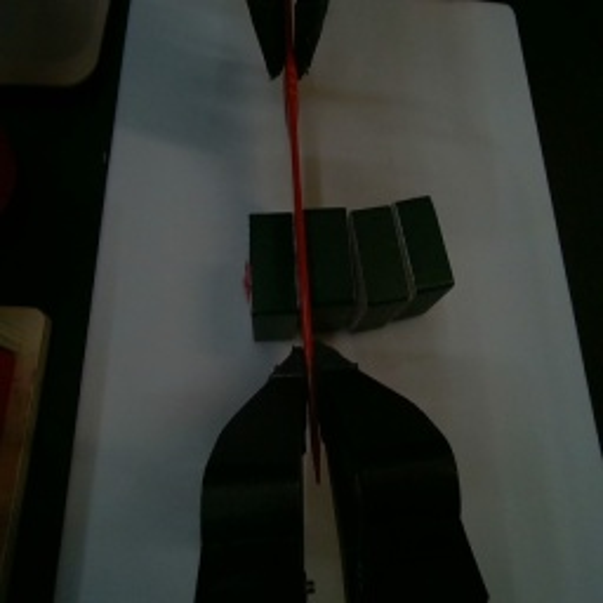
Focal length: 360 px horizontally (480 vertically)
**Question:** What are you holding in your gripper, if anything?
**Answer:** I'm holding a thin, red, blade-like object between my black fingers.

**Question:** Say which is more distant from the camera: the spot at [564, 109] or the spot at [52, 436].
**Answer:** Looks like the spot at [564, 109].

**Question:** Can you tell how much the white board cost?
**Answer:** No, I can't tell its price.

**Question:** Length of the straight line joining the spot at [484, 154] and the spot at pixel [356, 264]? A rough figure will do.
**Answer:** ~120 millimeters

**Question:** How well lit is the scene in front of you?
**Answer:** It's dim and dark.

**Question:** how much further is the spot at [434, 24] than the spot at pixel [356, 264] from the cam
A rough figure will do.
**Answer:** Depth difference is 80 millimeters.

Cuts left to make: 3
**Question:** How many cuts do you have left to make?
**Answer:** I have 3 cuts left to make.

